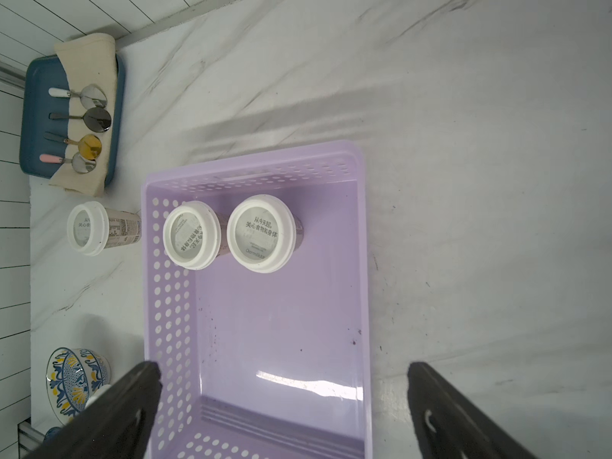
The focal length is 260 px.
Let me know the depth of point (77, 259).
0.455 m
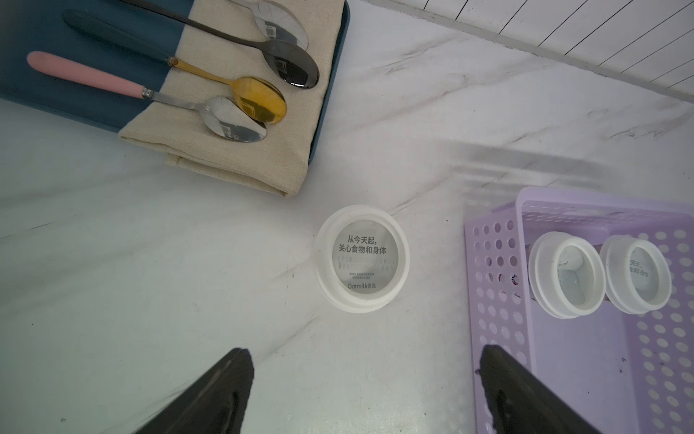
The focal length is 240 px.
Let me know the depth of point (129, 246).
0.197 m
